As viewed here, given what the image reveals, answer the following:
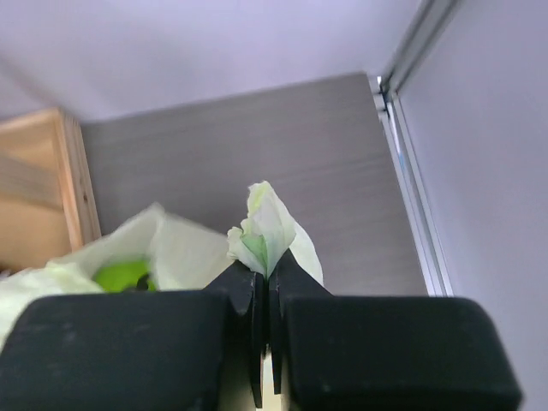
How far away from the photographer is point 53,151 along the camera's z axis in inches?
17.56

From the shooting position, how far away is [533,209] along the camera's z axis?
0.314 meters

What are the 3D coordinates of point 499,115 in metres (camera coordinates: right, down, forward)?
(0.225, -0.090, 0.333)

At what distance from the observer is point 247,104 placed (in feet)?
1.668

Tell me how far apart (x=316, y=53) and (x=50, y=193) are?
38.3 centimetres

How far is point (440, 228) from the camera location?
48.7 centimetres

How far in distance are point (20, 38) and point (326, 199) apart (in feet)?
1.296

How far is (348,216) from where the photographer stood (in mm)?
472

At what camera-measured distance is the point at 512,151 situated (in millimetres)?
326

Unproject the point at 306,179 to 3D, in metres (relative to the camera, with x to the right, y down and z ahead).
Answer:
(0.044, -0.037, 0.483)

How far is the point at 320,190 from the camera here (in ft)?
1.574

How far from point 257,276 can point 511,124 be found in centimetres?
33.7

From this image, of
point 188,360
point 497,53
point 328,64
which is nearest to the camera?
point 188,360

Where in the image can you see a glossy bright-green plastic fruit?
[121,276]

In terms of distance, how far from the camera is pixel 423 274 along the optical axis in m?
0.453

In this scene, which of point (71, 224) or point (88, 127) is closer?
point (71, 224)

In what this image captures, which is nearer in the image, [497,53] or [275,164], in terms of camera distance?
[497,53]

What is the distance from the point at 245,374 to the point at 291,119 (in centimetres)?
47.0
